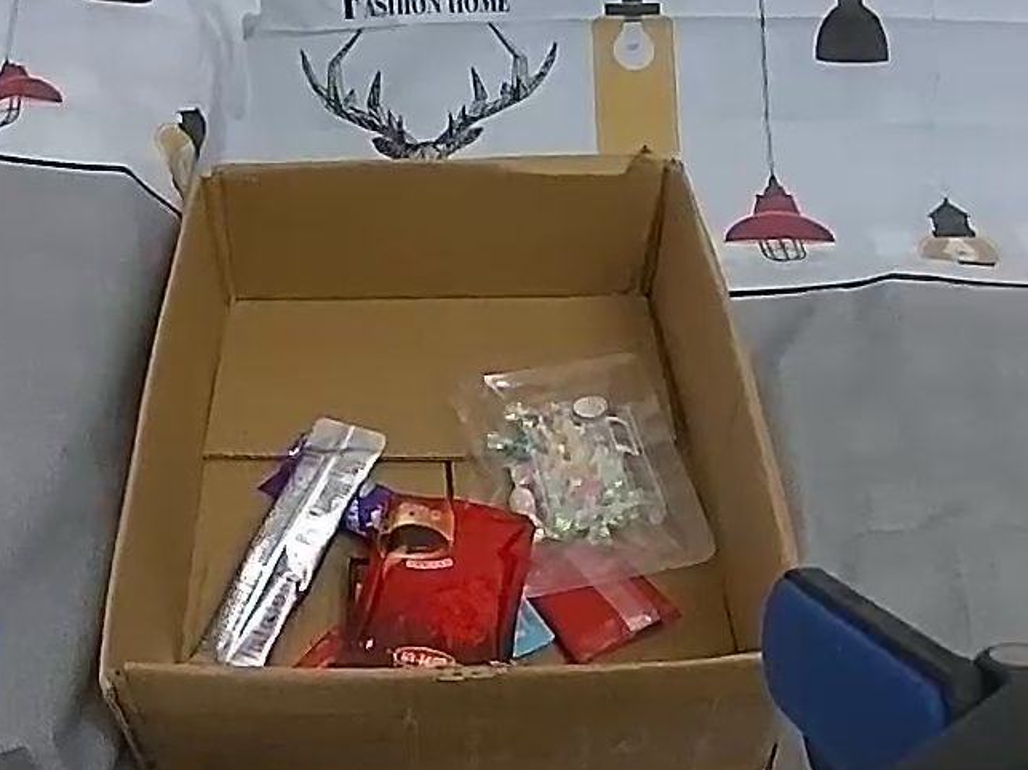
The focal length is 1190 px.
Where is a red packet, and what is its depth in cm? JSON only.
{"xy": [448, 588], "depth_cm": 56.0}
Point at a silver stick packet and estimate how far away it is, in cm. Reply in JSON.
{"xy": [293, 537], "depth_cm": 59.4}
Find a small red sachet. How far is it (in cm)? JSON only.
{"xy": [608, 615], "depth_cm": 55.7}
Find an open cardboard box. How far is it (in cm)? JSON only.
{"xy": [440, 740], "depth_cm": 47.0}
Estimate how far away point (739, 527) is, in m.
0.537
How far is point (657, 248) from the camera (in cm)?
71.7
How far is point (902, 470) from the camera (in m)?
0.662
